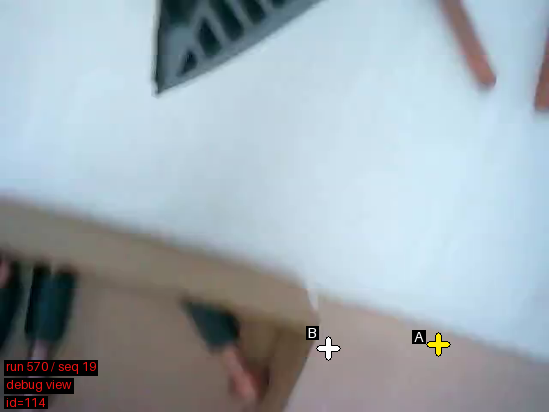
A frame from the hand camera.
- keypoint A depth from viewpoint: 12.2 inches
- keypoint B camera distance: 12.3 inches
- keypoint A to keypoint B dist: 3.5 inches
